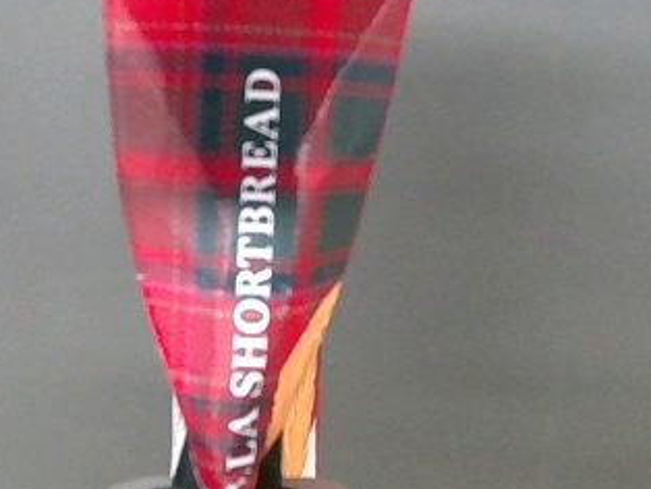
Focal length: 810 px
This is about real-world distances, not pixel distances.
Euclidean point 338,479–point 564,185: 27.0 centimetres
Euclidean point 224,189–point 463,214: 44.7 centimetres
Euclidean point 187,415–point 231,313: 1.7 centimetres
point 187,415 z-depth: 11.3 centimetres
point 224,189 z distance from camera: 10.3 centimetres
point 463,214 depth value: 53.8 centimetres
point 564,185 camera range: 53.5 centimetres
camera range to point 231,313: 10.7 centimetres
